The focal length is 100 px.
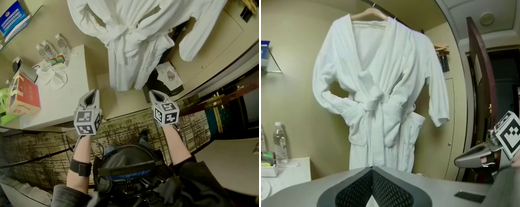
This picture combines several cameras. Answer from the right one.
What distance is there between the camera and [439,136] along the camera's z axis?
2.550 feet

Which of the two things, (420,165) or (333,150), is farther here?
(420,165)

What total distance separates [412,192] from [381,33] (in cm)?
54.5

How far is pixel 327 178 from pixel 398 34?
592 mm

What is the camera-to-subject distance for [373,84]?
322 millimetres

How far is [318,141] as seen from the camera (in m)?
0.413

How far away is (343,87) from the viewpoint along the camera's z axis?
364 mm

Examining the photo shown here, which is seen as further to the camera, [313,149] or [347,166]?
[347,166]

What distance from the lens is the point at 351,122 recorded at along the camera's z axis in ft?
1.029

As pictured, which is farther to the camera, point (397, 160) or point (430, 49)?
point (430, 49)

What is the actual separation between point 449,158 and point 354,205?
2.932ft

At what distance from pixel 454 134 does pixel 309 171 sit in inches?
38.15

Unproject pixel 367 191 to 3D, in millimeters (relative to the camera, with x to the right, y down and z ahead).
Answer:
(-21, 92, 73)

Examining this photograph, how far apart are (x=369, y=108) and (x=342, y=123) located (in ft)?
1.079

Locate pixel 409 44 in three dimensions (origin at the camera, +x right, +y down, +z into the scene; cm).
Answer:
(10.8, -31.8, 49.6)

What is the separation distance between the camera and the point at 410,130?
0.454 m

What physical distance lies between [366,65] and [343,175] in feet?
1.343

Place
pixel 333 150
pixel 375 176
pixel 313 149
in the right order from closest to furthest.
pixel 375 176
pixel 313 149
pixel 333 150

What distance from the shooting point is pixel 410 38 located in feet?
1.684

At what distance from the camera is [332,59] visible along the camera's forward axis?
36.5 centimetres

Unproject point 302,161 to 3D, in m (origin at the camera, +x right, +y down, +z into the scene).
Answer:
(-0.444, 0.287, 0.300)

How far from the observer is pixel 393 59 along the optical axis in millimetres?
418

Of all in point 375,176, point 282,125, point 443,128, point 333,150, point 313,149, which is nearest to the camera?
point 375,176
